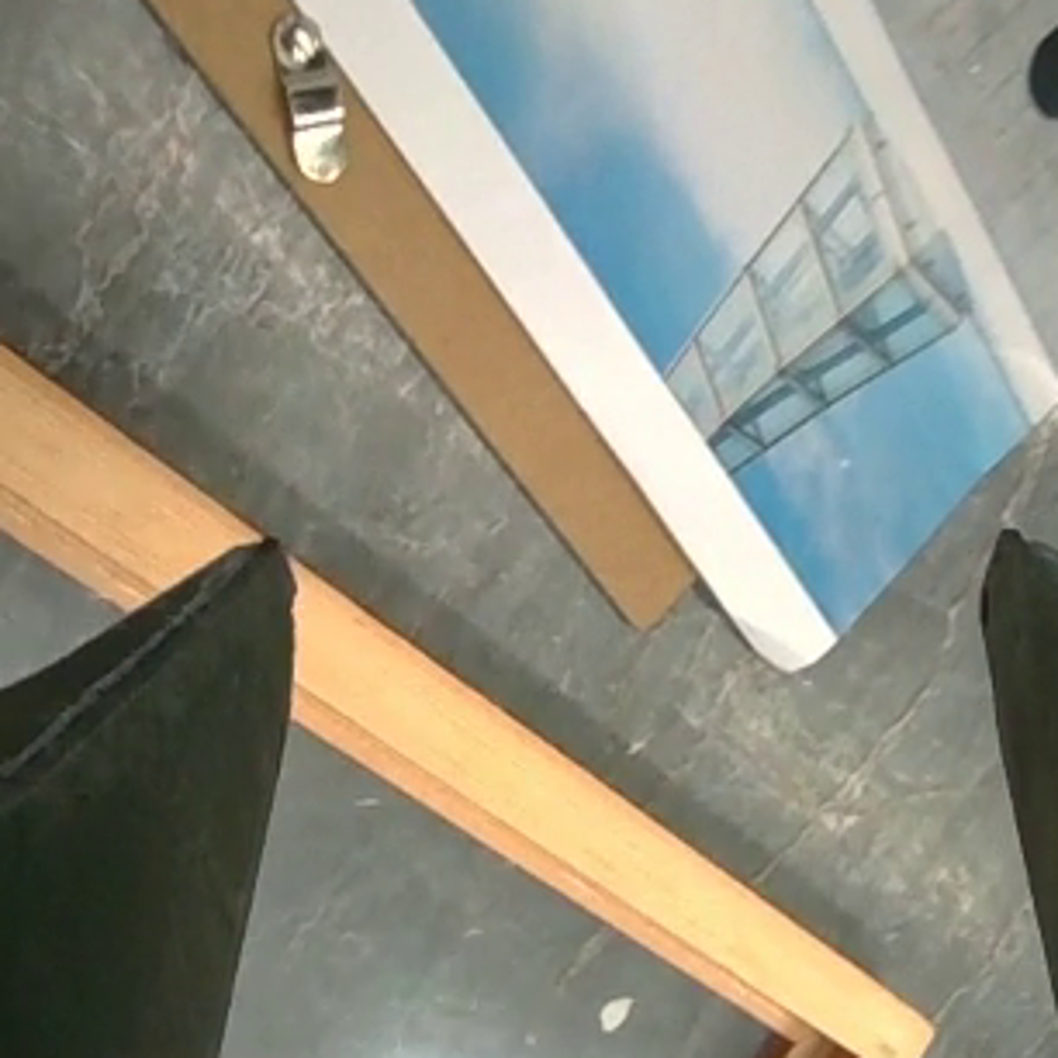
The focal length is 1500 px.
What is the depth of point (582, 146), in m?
0.240
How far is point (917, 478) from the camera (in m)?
0.295
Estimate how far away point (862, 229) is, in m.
0.275
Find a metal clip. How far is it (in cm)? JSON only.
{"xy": [295, 39], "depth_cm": 21.1}
